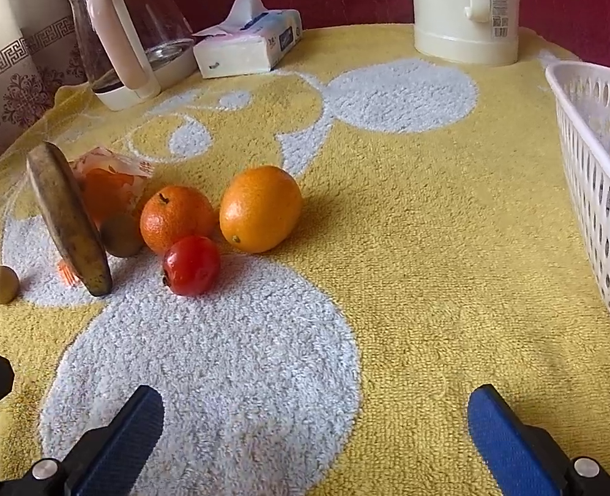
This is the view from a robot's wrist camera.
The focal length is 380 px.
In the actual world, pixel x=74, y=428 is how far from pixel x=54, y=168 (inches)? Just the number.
5.4
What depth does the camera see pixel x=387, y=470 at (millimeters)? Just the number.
106
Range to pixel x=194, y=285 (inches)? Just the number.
6.6
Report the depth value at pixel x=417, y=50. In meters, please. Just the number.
0.386
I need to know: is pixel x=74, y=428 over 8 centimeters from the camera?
Yes.
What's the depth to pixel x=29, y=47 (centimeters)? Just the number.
60.3
